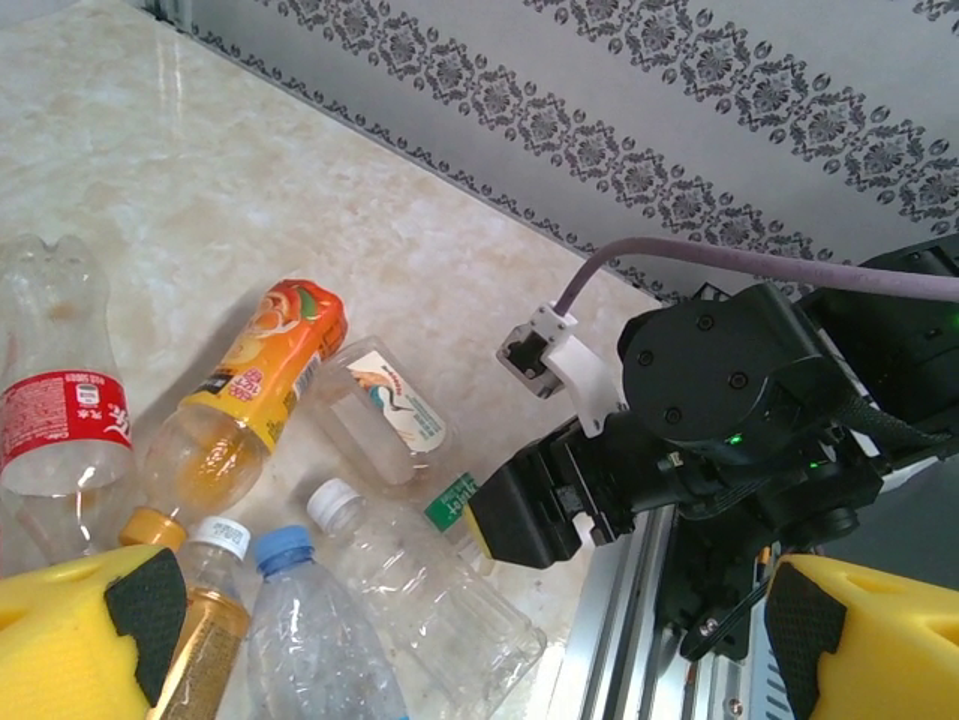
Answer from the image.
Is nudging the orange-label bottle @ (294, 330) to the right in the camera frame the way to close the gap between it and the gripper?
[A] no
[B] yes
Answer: B
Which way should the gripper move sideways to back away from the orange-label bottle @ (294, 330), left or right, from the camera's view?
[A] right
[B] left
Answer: A
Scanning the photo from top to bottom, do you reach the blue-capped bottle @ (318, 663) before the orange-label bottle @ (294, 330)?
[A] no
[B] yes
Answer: A
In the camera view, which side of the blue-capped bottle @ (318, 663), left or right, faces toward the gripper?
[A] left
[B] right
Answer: B
